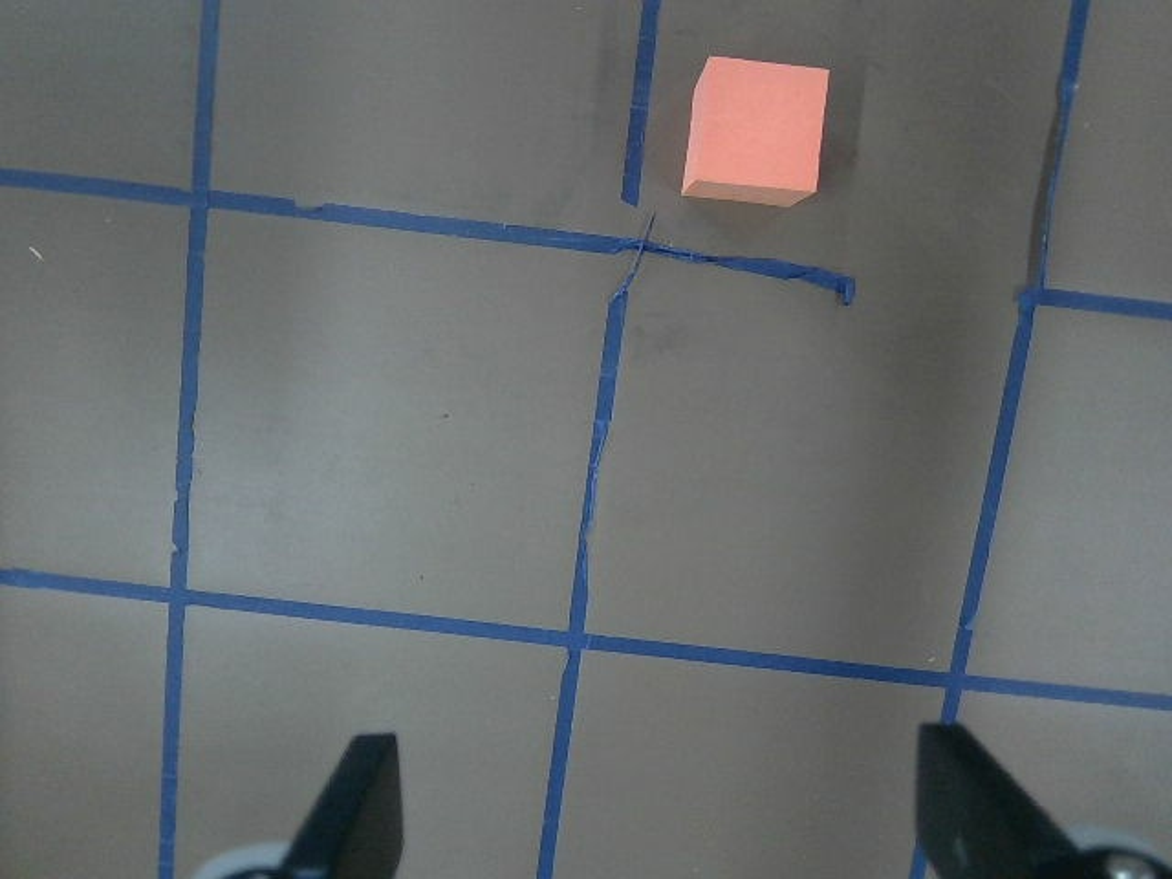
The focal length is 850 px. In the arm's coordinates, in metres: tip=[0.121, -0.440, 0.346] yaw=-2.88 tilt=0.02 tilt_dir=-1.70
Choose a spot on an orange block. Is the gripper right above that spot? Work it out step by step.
Orange block: at (755, 141)
Spot straight below the gripper: (609, 491)
Offset right in the picture ≈ 0.075 m
Offset up in the picture ≈ 0.184 m
Picture right, in the arm's axes = (cos(yaw), sin(yaw)) = (cos(-2.88), sin(-2.88)) = (-0.966, -0.259)
Picture up, in the arm's axes = (-sin(yaw), cos(yaw)) = (0.259, -0.966)
Move = offset right × picture right + offset up × picture up = 0.075 × (-0.966, -0.259) + 0.184 × (0.259, -0.966) = (-0.025, -0.197) m
New position = tip + move = (0.121, -0.440) + (-0.025, -0.197) = (0.096, -0.637) m
Distance to move = √((-0.025)² + (-0.197)²) = 0.199 m
Lined up (within 0.02 m)? 0.199 ≥ 0.02, so no
